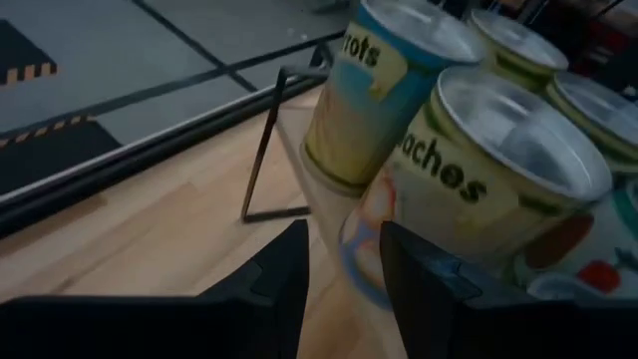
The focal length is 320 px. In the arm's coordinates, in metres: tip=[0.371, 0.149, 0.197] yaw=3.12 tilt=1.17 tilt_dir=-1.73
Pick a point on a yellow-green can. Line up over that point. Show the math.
Yellow-green can: at (523, 59)
Going straight down, the gripper lands: below the image
Offset right in the image ≈ 0.093 m
Offset up in the image ≈ 0.112 m
Image right, in the arm's axes = (cos(yaw), sin(yaw)) = (cos(3.12), sin(3.12)) = (-1.000, 0.022)
Image up, in the arm's axes = (-sin(yaw), cos(yaw)) = (-0.022, -1.000)
Move = offset right × image right + offset up × image up = 0.093 × (-1.000, 0.022) + 0.112 × (-0.022, -1.000) = (-0.095, -0.110) m
Goal = tip + move = (0.371, 0.149) + (-0.095, -0.110) = (0.276, 0.039) m
Distance to move = √((-0.095)² + (-0.110)²) = 0.145 m
Lined up to begin with (within 0.02 m)? 0.145 ≥ 0.02, so no
